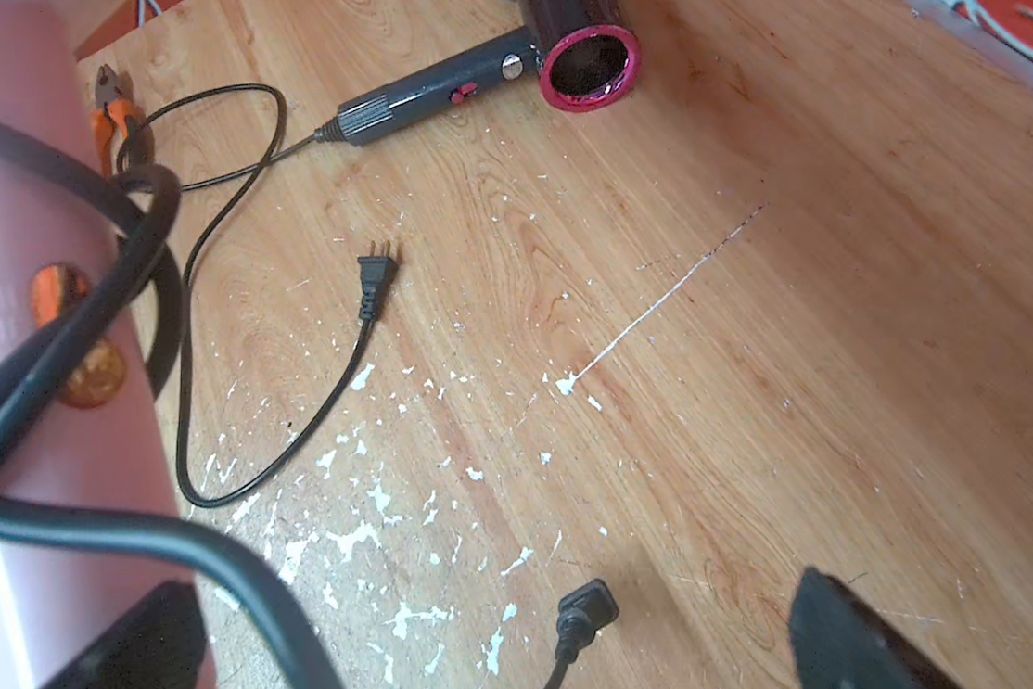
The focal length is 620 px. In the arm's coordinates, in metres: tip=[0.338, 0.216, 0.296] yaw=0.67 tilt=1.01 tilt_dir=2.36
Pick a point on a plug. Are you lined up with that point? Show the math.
Plug: pixel (587, 608)
Spot straight below the gripper: (599, 639)
Error right in the image ≈ -0.004 m
Error up in the image ≈ 0.012 m
Image right, in the arm's axes = (cos(yaw), sin(yaw)) = (cos(0.67), sin(0.67)) = (0.784, 0.621)
Image up, in the arm's axes = (-sin(yaw), cos(yaw)) = (-0.621, 0.784)
Move = error right × image right + error up × image up = -0.004 × (0.784, 0.621) + 0.012 × (-0.621, 0.784) = (-0.011, 0.007) m
New position = tip + move = (0.338, 0.216) + (-0.011, 0.007) = (0.327, 0.223) m
Length of the move = √((-0.011)² + 0.007²) = 0.013 m
Lined up (within 0.02 m)? 0.013 < 0.02, so yes
